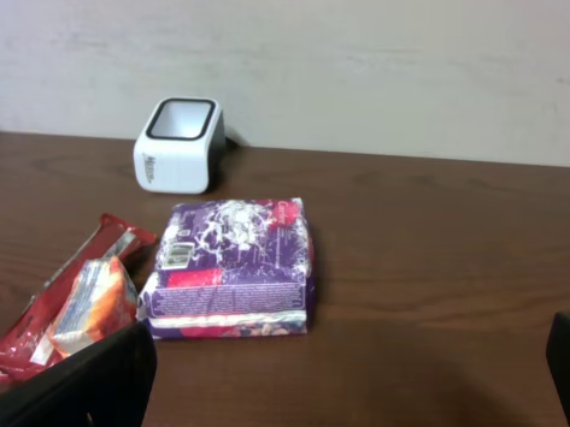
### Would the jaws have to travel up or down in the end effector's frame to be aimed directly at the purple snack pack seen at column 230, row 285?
Down.

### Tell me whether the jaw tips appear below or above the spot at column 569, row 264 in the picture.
Below.

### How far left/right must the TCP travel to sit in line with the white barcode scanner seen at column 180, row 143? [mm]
Left 193 mm.

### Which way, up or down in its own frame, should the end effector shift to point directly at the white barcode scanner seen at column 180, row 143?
Down.

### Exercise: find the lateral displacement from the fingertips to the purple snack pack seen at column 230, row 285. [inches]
Left 3.1 in.

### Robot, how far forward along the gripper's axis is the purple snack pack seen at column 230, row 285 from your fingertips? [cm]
15.2 cm.

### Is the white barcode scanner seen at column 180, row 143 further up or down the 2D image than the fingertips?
Up.

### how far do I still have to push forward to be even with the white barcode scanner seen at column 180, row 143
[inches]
14.7 in.

